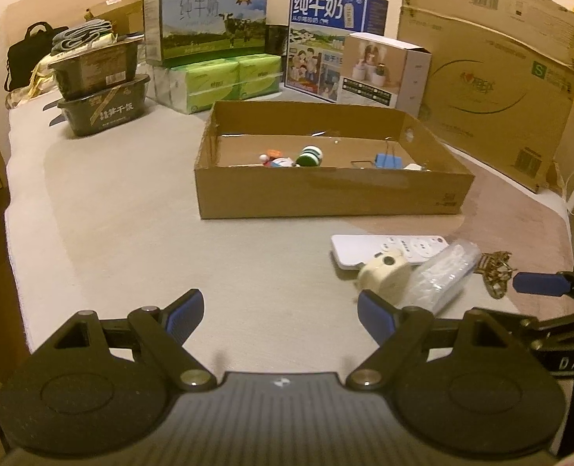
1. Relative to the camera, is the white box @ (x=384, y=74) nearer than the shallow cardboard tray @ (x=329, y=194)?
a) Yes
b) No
b
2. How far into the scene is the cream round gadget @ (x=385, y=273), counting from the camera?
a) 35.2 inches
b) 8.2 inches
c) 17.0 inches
b
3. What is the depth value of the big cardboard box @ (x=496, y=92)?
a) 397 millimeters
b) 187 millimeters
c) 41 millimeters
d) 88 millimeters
a
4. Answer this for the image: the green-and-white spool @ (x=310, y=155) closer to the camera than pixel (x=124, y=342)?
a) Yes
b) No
b
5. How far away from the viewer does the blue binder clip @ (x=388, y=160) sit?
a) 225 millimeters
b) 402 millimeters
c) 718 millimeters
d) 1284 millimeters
b
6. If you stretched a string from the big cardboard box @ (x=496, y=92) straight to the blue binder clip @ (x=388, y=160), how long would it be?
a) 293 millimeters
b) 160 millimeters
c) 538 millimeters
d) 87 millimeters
a
